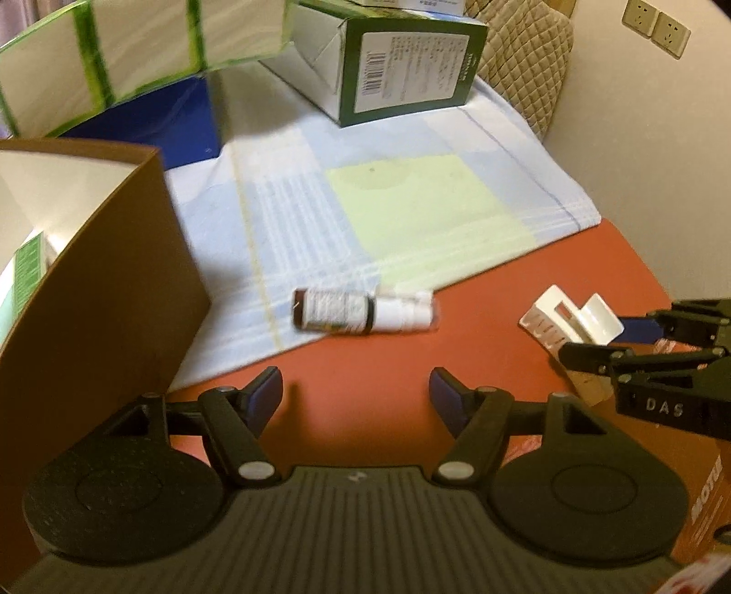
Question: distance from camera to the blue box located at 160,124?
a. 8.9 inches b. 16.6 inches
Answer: a

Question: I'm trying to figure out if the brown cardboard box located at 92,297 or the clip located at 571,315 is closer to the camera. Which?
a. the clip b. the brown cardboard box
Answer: b

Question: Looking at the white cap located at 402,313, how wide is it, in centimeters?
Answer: 2.1 centimeters

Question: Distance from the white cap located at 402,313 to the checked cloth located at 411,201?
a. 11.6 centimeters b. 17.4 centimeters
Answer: a

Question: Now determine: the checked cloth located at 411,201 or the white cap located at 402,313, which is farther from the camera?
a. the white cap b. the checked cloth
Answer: b

